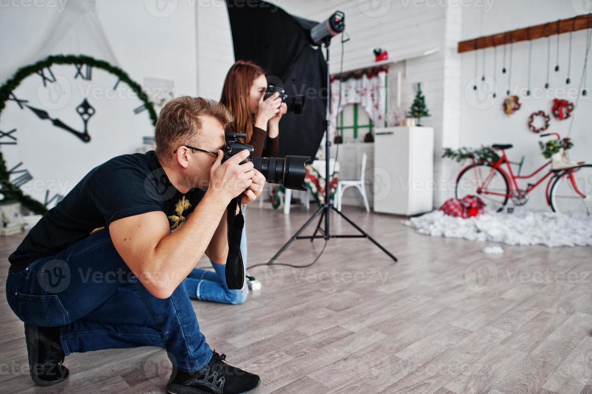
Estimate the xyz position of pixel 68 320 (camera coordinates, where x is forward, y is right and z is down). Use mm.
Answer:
(989, -572, 309)

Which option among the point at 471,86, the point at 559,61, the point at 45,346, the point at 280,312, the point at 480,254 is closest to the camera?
the point at 45,346

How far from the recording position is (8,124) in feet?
11.3

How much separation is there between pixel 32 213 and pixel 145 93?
1613mm

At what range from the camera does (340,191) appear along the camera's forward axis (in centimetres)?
444

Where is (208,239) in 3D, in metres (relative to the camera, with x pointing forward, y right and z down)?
(0.87, -0.19, 0.09)

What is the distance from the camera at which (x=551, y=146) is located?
349cm

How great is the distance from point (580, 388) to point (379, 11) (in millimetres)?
4824

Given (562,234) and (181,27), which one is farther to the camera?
(181,27)

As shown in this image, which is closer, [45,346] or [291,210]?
[45,346]

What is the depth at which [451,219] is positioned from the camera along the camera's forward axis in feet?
11.6

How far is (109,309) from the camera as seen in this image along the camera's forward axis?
1138 mm

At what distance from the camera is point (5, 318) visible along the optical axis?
1.54m

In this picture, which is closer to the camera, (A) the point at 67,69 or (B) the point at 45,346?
(B) the point at 45,346

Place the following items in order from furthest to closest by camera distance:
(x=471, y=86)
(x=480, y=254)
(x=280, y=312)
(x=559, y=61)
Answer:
(x=471, y=86), (x=559, y=61), (x=480, y=254), (x=280, y=312)

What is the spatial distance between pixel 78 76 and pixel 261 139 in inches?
122

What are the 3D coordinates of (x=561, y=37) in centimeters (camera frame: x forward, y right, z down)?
(363, 245, -146)

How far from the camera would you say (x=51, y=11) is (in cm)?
361

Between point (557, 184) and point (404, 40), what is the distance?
2.31 m

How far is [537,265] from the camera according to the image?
2.27 m

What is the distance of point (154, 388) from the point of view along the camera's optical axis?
1.05 metres

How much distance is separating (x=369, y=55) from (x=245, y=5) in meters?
3.07

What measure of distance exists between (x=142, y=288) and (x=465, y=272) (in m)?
1.78
